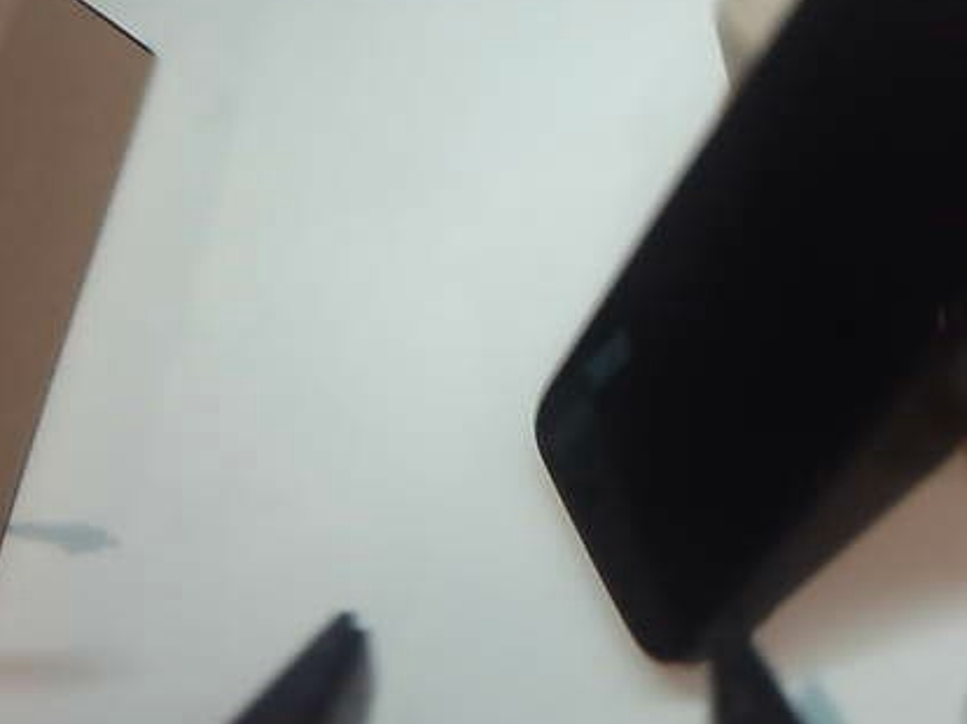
Operator: Determine whether the gripper is lined up with the phone located at [757, 391] to a tolerance of 3 cm.
Robot: no
Operator: Quick one: depth of the phone located at [757, 391] in centimetres? A rough figure will do.
Robot: Looks like 22 cm.
